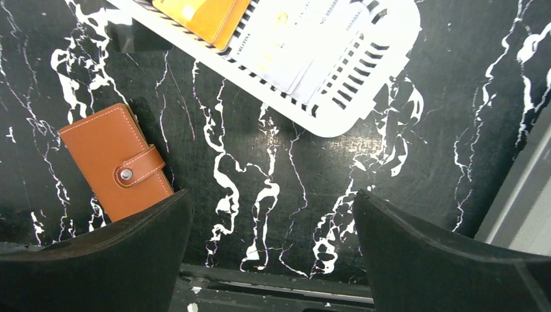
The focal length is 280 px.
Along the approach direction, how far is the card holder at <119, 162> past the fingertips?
Estimated 3 inches.
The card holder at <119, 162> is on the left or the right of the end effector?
I'd say left.
